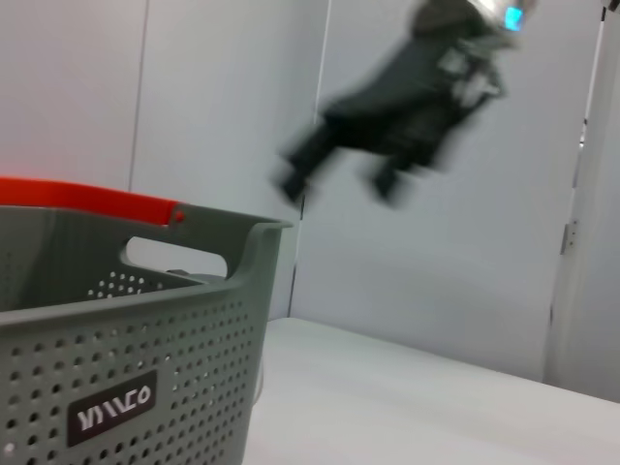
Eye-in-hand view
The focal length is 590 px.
Question: Estimate the depth separation of point (308,326) relative to point (22,47). Give it in cm.
Answer: About 45 centimeters.

Question: Please tell me the depth of point (318,16) as seen from the camera. Give it in cm.
Answer: About 91 centimeters.

Question: Can you tell how far point (566,125) is from the camera, in cm?
Answer: About 82 centimeters.

